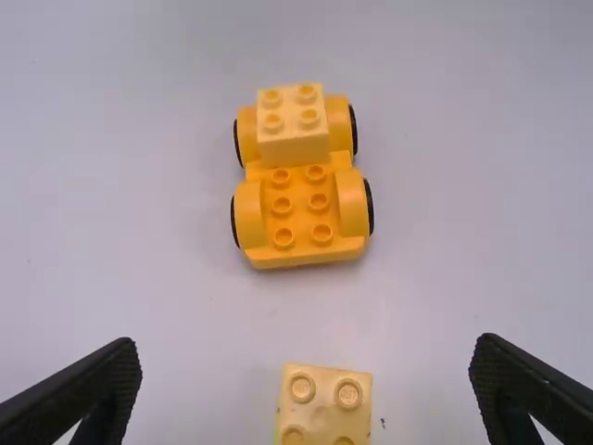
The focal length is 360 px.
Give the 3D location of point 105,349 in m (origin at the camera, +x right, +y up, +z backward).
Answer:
(-0.046, -0.028, -0.082)

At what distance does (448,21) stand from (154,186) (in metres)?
0.22

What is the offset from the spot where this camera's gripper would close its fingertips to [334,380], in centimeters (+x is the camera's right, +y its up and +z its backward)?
(1.0, -1.7, -2.6)

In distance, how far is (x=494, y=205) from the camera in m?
0.17

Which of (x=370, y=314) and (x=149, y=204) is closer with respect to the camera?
(x=370, y=314)

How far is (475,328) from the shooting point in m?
0.14

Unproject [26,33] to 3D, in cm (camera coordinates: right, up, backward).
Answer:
(-21.8, 15.0, -28.1)

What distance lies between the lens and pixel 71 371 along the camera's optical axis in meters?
0.07

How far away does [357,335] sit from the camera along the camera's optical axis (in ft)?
0.48

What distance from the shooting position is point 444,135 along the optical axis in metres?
0.20

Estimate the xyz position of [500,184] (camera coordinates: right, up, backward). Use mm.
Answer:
(96, 21, -177)

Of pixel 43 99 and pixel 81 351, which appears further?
pixel 43 99

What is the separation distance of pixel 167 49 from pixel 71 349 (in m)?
0.21

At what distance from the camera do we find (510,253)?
0.520ft

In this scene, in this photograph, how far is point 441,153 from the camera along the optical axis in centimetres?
18.9

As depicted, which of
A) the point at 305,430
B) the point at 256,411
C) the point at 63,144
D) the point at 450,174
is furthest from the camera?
the point at 63,144

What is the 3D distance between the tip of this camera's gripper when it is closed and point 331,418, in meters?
0.04

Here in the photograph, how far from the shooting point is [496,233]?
6.45 inches

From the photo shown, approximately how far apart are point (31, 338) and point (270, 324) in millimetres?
106

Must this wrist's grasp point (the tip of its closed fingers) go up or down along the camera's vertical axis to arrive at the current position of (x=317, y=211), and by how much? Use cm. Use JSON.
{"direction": "up", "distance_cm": 4.0}

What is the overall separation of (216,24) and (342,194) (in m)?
0.20

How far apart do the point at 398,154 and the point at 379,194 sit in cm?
2.8

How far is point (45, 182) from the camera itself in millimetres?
202

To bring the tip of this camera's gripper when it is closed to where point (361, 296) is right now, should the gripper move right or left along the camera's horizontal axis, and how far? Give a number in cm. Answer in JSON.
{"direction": "right", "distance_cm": 2.4}

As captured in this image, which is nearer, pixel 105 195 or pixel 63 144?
pixel 105 195

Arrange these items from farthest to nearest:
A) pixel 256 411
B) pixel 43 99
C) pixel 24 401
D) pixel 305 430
pixel 43 99, pixel 256 411, pixel 305 430, pixel 24 401
